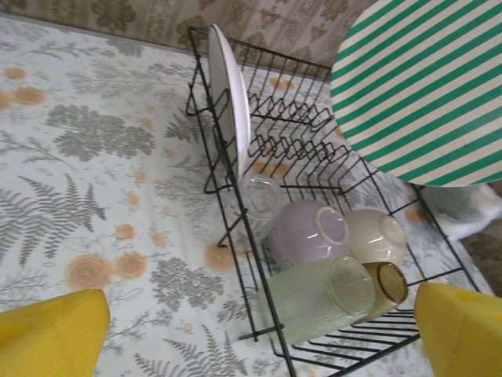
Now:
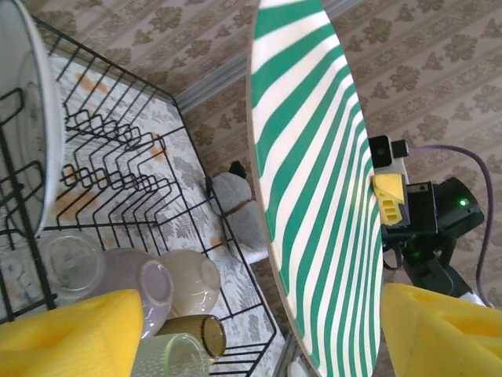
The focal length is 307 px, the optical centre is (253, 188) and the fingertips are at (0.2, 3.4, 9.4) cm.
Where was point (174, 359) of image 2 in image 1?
[336, 271]
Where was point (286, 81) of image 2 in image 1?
out of view
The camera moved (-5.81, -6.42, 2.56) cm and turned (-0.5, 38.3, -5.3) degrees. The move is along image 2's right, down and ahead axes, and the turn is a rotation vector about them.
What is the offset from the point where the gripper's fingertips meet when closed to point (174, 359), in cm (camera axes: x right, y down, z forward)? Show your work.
Same point in image 1: (336, 271)
Lens distortion: small
With the camera's turn undone = (336, 271) rotated by (0.5, -38.3, 5.3) degrees = (113, 270)
Disparity in y = 270 - 359 = -89 px
Pixels from centre = 270 - 188 = 82 px
Depth = (focal length * move down - pixels from centre * move ahead) / disparity = (307 * (-6.42) - 82 * 2.56) / (-89) = (-1970.94 - 209.92) / (-89) = -2180.86 / (-89) = 24.5 cm
Right of the camera: about -6.4 cm
Down from the camera: about 13.8 cm
Offset = (right, down, depth) - fingertips = (-6.4, 13.8, 24.5) - (0.2, 3.4, 9.4) = (-6.6, 10.4, 15.1) cm
Would the fingertips close on that exact spot? no
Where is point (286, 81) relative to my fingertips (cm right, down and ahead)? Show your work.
Same point in image 1: out of view, so can't triangulate
Estimated depth: about 13.9 cm
Right of the camera = (x - centre x) * depth / focal length = (286 - 253) * 13.9 / 307 = 1.5 cm
Down from the camera = (y - centre y) * depth / focal length = (81 - 188) * 13.9 / 307 = -4.8 cm
Offset = (right, down, depth) - fingertips = (1.5, -4.8, 13.9) - (0.2, 3.4, 9.4) = (1.3, -8.2, 4.5) cm
Would the fingertips close on that exact spot? no
